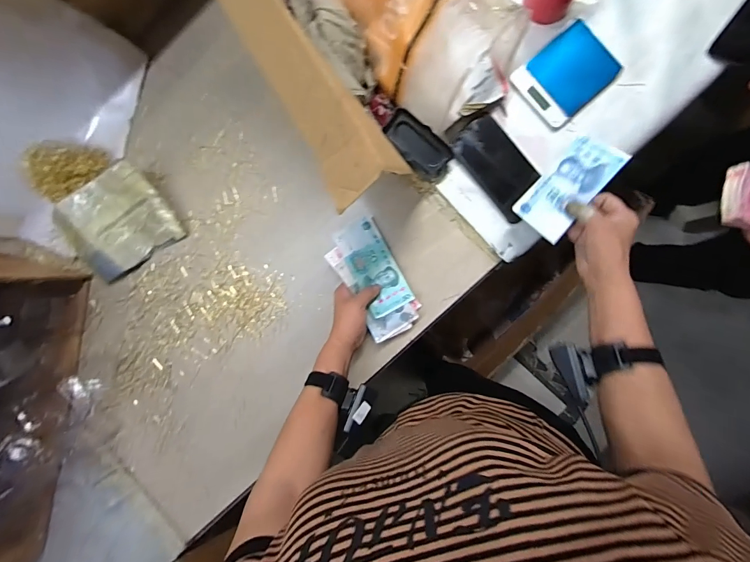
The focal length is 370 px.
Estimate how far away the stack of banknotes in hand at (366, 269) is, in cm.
57.6
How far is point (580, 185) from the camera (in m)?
0.48
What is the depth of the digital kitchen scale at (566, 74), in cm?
54.5
